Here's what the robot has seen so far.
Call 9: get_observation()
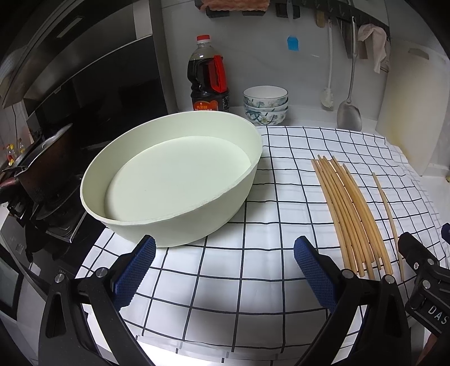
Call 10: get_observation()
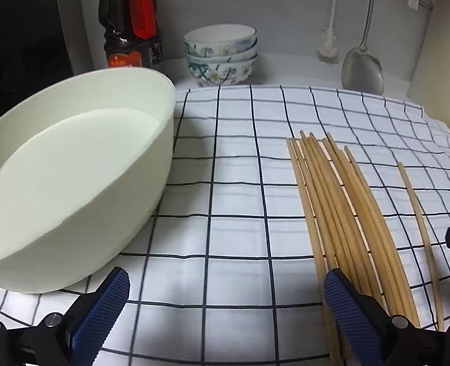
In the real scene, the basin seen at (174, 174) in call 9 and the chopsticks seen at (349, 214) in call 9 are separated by 11.2 inches, point to point.
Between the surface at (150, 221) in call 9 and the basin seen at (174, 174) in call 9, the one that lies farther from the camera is the basin seen at (174, 174) in call 9.
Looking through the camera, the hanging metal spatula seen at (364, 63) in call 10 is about 13.5 inches away.
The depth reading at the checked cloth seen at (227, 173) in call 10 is 9.4 inches.
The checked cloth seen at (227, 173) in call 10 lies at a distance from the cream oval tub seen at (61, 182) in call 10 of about 6.7 inches.
